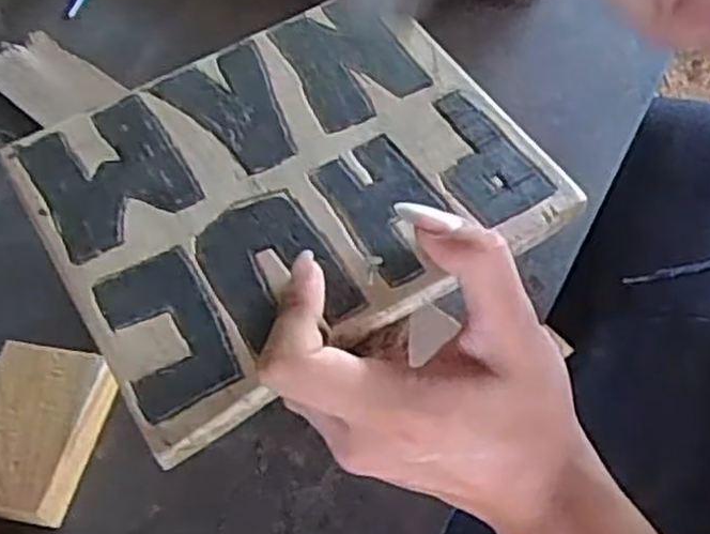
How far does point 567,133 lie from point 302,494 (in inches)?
9.22

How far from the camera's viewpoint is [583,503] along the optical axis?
0.289 m

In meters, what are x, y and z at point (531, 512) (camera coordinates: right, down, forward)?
(0.063, 0.088, 0.293)

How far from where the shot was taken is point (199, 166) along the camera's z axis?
322 mm

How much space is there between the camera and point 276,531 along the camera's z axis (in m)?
0.338

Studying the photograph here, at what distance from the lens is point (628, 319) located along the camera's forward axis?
0.406 m

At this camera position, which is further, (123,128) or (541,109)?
(541,109)

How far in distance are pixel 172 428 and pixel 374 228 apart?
0.332 feet

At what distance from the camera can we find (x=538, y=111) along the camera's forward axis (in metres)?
0.440

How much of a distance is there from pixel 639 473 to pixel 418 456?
109 mm

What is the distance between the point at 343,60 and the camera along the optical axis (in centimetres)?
35.2

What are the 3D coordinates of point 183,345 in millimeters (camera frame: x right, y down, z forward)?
(-58, 27, 281)

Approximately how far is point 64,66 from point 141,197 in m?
0.203

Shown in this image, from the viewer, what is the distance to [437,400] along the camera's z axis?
10.89 inches

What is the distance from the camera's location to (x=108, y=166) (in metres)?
0.323

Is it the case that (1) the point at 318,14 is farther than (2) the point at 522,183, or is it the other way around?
(1) the point at 318,14

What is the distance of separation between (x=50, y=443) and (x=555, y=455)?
0.201 metres

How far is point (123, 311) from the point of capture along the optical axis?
11.41 inches

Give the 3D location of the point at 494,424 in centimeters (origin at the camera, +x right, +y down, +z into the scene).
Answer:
(4.9, 5.5, 28.6)

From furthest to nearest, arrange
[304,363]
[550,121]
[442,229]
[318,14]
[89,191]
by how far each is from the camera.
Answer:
[550,121] > [318,14] > [89,191] > [442,229] > [304,363]

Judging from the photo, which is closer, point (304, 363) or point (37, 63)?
point (304, 363)

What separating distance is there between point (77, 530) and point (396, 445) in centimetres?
14.9

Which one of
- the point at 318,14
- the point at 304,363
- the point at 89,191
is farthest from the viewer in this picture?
the point at 318,14
